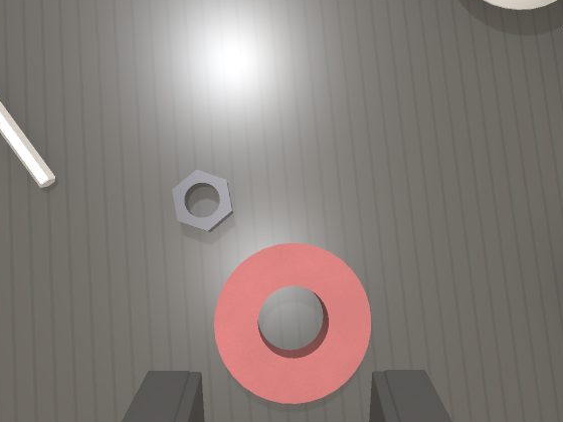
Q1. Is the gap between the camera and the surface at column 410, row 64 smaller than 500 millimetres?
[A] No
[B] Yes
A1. [B] Yes

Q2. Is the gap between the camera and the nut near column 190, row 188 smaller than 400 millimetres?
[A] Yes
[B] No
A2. [A] Yes

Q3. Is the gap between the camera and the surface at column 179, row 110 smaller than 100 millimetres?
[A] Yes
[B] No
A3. [B] No

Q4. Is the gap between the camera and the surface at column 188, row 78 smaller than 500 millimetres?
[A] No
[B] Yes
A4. [B] Yes

